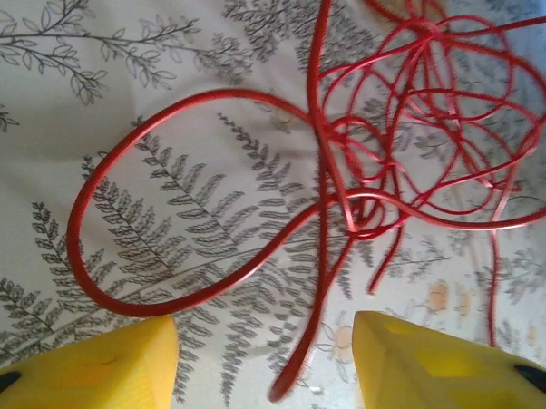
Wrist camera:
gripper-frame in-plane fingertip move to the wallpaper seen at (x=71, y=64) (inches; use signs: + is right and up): [-2.2, 2.5]
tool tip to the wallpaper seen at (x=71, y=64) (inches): 3.6
